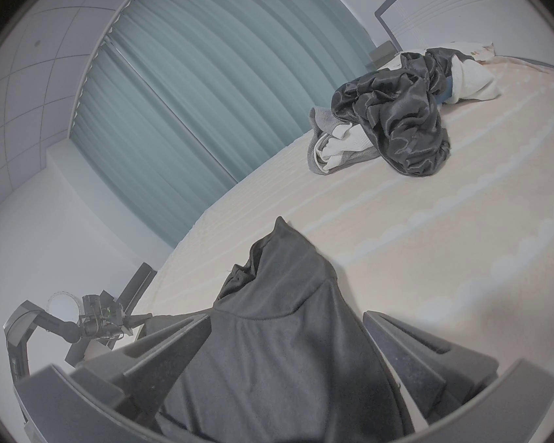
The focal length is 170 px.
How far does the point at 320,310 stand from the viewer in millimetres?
128

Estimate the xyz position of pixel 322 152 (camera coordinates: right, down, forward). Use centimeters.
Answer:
(9.1, -13.9, 32.0)

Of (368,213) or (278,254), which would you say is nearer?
(368,213)

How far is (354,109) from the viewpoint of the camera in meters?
0.217

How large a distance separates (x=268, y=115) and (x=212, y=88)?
0.543 metres

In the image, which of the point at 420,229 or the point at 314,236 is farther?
the point at 314,236

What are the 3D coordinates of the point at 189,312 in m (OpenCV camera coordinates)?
(-0.175, 0.177, 0.286)

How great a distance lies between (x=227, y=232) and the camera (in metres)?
0.494

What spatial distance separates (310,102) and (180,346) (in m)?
1.543

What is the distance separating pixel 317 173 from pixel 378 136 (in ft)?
0.554

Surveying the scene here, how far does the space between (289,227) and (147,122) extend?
6.504ft

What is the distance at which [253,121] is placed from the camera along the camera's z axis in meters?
1.317

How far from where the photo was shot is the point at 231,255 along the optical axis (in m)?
0.351

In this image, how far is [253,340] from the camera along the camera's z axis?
147 millimetres

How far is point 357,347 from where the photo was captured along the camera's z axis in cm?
8.7

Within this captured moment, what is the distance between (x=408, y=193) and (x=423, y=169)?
0.035 metres

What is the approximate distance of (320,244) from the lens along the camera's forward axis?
0.197 m

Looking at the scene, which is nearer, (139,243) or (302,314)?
(302,314)

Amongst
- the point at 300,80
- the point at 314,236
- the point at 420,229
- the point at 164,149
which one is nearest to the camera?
the point at 420,229

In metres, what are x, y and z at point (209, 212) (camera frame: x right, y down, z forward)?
(-0.497, -0.072, 1.204)

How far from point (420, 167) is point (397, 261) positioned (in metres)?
0.117

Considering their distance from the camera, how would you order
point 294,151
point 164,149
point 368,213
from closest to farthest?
point 368,213 → point 294,151 → point 164,149

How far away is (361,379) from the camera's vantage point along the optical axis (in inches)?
2.74
